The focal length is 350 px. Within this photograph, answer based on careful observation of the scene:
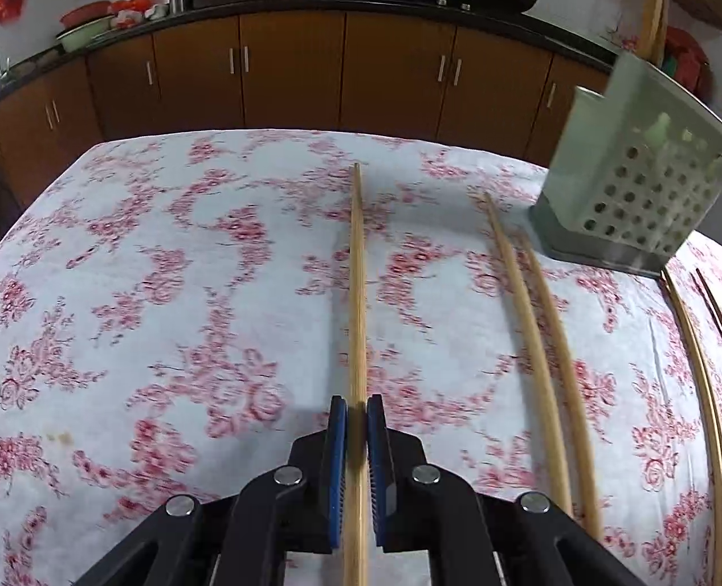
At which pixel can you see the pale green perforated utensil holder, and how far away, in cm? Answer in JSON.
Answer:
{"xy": [643, 188], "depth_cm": 16.1}

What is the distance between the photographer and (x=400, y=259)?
0.627 ft

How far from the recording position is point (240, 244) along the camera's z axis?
190 millimetres

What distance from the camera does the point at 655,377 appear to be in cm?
15.1

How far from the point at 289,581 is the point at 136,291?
15.6cm

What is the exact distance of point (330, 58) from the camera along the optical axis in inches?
42.05

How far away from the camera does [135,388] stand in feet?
0.41

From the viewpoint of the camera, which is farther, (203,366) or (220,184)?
(220,184)

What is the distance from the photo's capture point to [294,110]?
123.1cm

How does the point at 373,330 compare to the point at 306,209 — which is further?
the point at 306,209

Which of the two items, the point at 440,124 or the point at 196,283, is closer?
the point at 196,283

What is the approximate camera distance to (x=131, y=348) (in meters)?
0.14

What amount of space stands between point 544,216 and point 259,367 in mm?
208

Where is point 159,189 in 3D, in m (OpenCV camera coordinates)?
(-0.152, -0.081, 0.228)

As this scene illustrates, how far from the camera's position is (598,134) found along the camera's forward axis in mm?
152

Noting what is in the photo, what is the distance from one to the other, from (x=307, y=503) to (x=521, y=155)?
1.55 m

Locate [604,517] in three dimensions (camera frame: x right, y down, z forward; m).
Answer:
(0.106, 0.094, 0.100)

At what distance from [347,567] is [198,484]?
61mm
